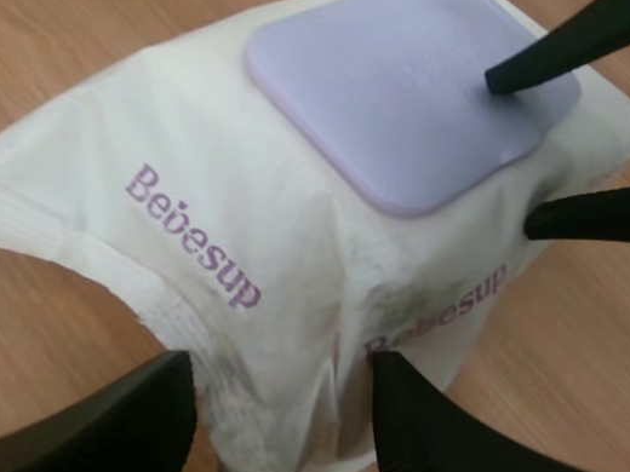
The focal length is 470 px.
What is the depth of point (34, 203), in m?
0.12
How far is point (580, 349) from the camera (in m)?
0.20
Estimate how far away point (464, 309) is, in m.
0.14
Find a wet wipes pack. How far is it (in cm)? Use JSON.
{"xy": [179, 163], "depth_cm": 11.4}
